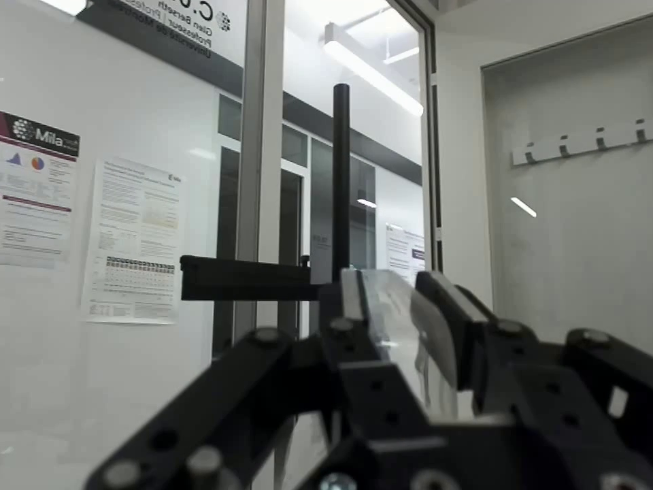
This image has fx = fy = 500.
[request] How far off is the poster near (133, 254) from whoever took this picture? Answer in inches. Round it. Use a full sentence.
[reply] The depth of the poster near (133, 254) is 104 inches.
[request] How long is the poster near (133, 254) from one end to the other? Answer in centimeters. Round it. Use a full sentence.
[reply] Lengthwise, the poster near (133, 254) comes in at around 85 centimeters.
